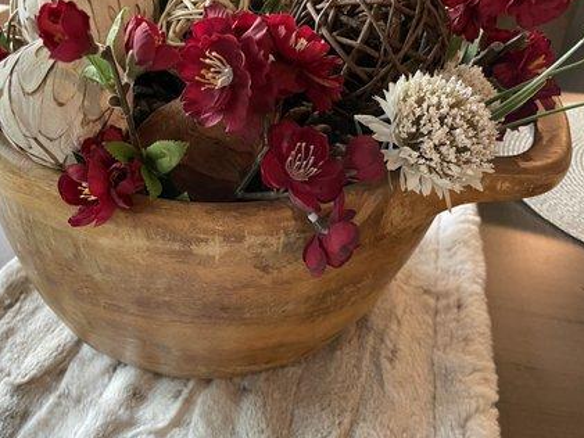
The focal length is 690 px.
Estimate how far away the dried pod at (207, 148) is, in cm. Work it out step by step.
Endpoints: (139, 128), (245, 177)
True span ≈ 5.3 cm
Span in pixels = √((245 − 139)² + (177 − 128)²) = 117 px
Distance from the camera = focal length × true span / span in pixels = 690 × 5.3 / 117 = 31.3 cm
